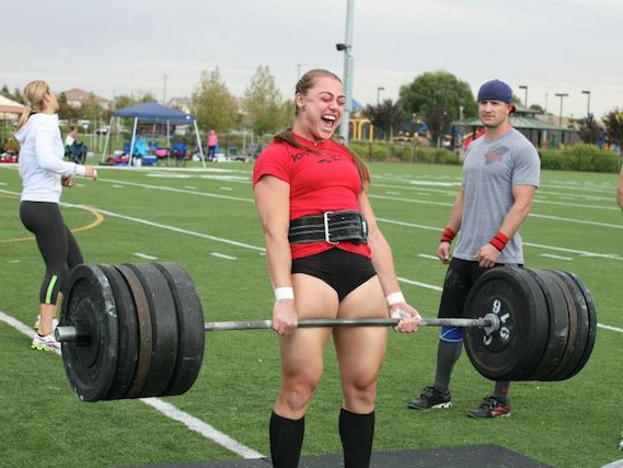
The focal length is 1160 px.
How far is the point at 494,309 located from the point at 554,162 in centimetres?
5687

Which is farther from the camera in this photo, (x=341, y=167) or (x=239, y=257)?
(x=239, y=257)

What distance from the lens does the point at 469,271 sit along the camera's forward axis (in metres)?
7.03

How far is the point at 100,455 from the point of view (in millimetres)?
5902

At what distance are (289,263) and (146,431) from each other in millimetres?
2021

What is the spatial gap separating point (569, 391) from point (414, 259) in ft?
24.5

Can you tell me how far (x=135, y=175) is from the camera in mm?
35977

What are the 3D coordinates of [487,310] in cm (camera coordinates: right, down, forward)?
(87, 38, 570)

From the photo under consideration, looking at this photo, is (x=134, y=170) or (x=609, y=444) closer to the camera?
(x=609, y=444)

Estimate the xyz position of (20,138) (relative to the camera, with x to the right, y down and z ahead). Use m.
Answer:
(-2.09, -0.68, 8.37)

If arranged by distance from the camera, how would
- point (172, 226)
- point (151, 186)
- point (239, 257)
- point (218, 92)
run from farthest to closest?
point (218, 92) → point (151, 186) → point (172, 226) → point (239, 257)

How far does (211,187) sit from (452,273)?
23.6 m

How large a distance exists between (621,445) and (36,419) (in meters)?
3.24

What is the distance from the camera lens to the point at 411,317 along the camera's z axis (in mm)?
5052

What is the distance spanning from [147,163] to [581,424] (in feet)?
130

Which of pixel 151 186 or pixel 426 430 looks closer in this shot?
pixel 426 430

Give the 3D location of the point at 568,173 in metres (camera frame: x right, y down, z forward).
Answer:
(12.05, -2.82, 54.38)

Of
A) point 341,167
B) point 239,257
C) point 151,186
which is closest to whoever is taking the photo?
point 341,167

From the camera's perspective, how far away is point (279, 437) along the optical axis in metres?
4.97

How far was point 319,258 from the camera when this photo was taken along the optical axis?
4906 millimetres

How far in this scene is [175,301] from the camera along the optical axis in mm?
4645

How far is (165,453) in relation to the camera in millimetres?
5998

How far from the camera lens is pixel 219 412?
22.4ft
